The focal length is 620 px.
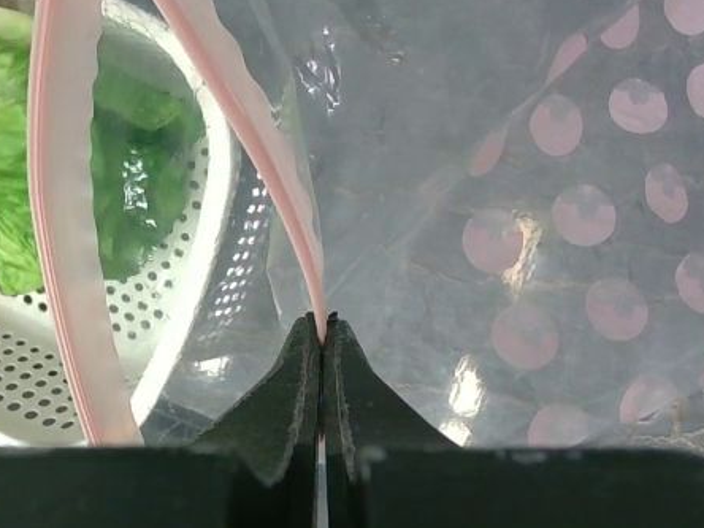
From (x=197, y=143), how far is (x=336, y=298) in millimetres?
121

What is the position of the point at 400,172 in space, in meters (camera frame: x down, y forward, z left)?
(-0.052, 0.351, -0.027)

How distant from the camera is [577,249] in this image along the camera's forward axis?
34.0 cm

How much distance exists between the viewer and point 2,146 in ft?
0.921

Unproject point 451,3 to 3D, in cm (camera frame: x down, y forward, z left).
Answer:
(-14.0, 33.1, -5.3)

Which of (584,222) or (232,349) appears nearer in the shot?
(584,222)

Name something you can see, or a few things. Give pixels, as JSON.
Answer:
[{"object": "clear zip-top bag", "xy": [589, 149]}, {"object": "pink zipper", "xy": [257, 133]}]

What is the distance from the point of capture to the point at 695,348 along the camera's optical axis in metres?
0.337

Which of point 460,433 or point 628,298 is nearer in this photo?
point 628,298

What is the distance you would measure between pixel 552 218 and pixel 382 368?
13.0 centimetres

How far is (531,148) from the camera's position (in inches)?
13.21

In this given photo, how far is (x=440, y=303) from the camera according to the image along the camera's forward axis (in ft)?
1.177

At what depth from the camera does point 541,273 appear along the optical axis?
34.5 cm

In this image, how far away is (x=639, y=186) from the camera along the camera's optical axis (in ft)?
1.078

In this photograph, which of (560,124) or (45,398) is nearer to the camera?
(560,124)

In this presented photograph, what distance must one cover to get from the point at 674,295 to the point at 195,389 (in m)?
0.286

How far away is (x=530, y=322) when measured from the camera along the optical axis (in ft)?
1.151

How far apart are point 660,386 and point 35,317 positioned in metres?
0.385
